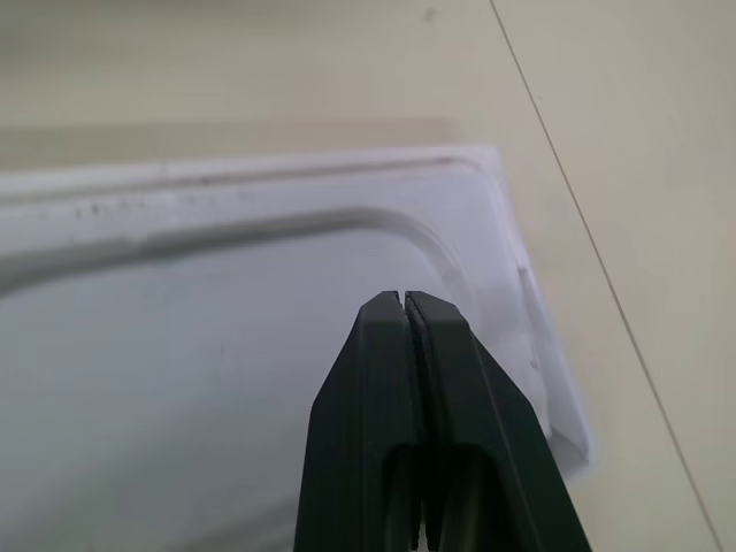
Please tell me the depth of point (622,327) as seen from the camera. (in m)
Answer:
0.193 metres.
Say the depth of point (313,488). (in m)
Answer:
0.056 metres.
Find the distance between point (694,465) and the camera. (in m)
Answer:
0.188 metres.
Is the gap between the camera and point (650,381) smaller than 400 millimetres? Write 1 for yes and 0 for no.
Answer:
1
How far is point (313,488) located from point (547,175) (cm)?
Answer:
18.2 centimetres.
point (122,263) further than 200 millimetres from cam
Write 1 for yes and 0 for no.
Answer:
0
